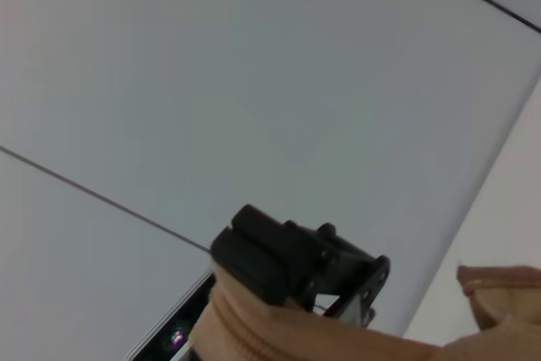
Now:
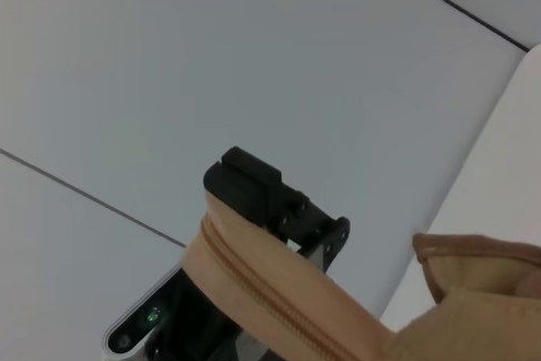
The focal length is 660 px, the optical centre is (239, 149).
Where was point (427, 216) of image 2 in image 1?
[459, 212]
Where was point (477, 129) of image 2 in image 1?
[507, 124]
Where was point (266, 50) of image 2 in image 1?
[289, 49]
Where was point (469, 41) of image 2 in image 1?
[498, 33]
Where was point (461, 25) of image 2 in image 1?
[489, 17]
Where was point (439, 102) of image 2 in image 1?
[468, 97]
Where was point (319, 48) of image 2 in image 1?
[344, 45]
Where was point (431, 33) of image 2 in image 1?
[458, 26]
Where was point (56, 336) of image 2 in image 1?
[85, 343]
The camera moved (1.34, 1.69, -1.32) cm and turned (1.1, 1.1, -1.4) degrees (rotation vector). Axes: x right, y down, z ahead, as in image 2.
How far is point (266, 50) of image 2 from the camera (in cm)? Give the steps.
In image 1: (289, 49)
Lens distortion: small
With the camera's turn undone = (289, 49) rotated by (-1.1, -1.1, 1.4) degrees = (278, 63)
Disparity in y = 63 - 50 = 13 px
Pixels from centre = 63 - 149 = -86 px
Depth = (focal length * move down - pixels from centre * move ahead) / disparity = (660 * 1.69 - (-86) * (-1.32)) / 13 = (1115.4 - 113.52) / 13 = 1001.88 / 13 = 77.1 cm
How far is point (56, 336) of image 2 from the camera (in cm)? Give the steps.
In image 1: (85, 343)
Lens distortion: small
With the camera's turn undone = (85, 343) rotated by (-1.1, -1.1, 1.4) degrees = (66, 354)
Disparity in y = 354 - 336 = 18 px
Pixels from centre = 354 - 149 = 205 px
Depth = (focal length * move down - pixels from centre * move ahead) / disparity = (660 * 1.69 - 205 * (-1.32)) / 18 = (1115.4 - (-270.6)) / 18 = 1386 / 18 = 77.0 cm
